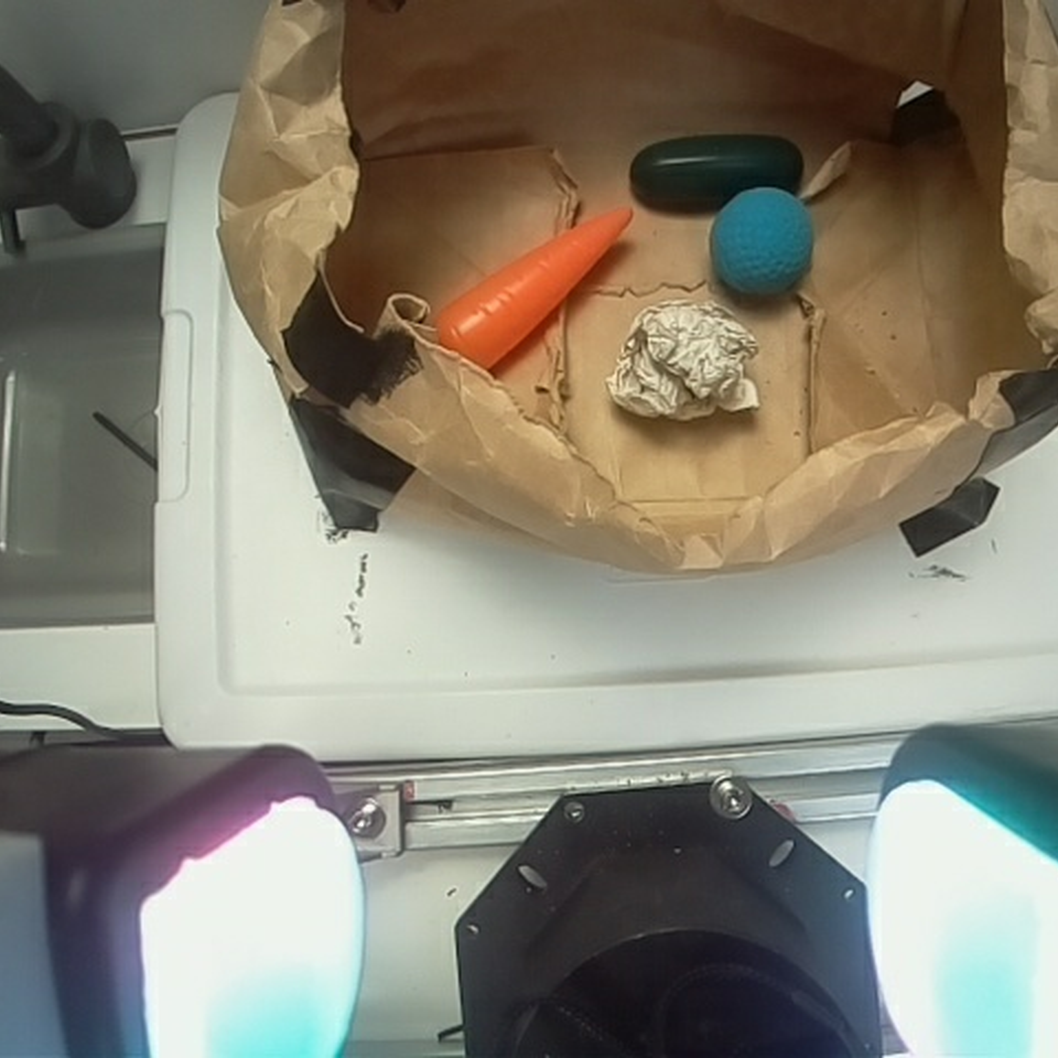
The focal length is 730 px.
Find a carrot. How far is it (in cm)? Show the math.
Position in the image: (534, 292)
Endpoints: (520, 258), (560, 305)
Size in the image = sqrt((560 - 520)^2 + (305 - 258)^2) = 62 px
True size ≈ 2.3 cm
Distance = focal length * true size / size in the image = 730 * 2.3 / 62 = 27.1 cm
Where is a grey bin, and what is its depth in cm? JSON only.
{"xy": [23, 439], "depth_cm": 37.2}
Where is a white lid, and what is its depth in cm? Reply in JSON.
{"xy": [642, 640], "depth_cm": 28.0}
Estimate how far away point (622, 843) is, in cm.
25.5
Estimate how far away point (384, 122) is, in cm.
28.3
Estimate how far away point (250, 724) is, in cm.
27.9
